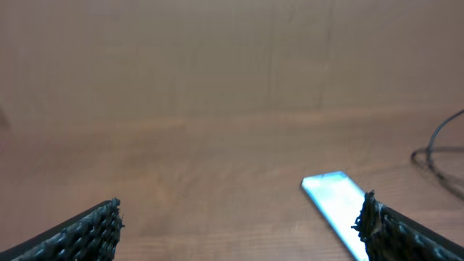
[request] Please estimate how far the phone at (x=336, y=194) lies ahead of the gripper tips along its pointing axis.
Options: 20 centimetres | 11 centimetres
[reply] 20 centimetres
[request] For the phone at (x=336, y=194), what's the left/right correction for the gripper?
Options: 15 centimetres right | 15 centimetres left
[reply] 15 centimetres right
